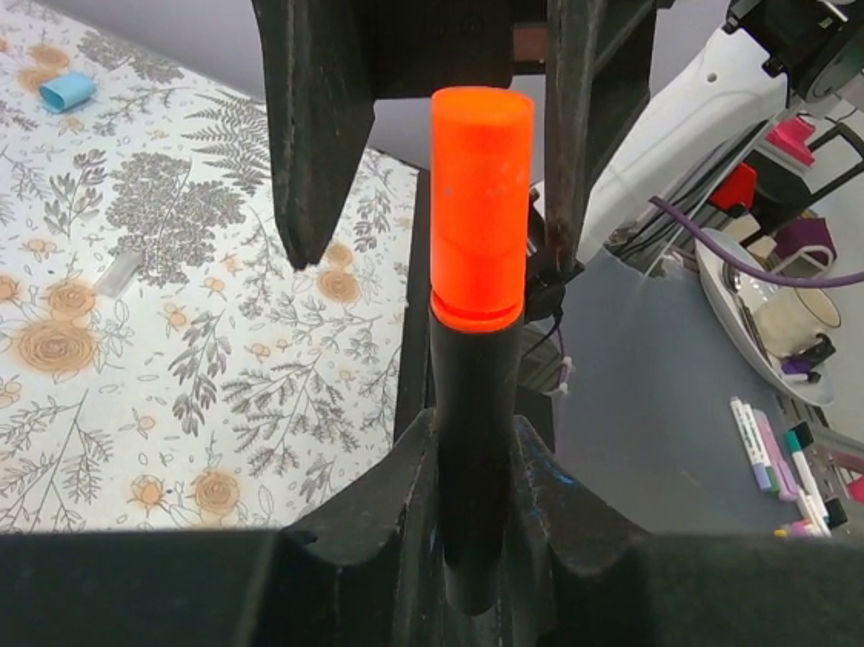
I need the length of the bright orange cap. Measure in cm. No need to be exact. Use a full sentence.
Tip to tip, the bright orange cap measures about 4 centimeters.

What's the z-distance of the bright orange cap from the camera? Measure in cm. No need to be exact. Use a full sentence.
The bright orange cap is at a depth of 8 centimeters.

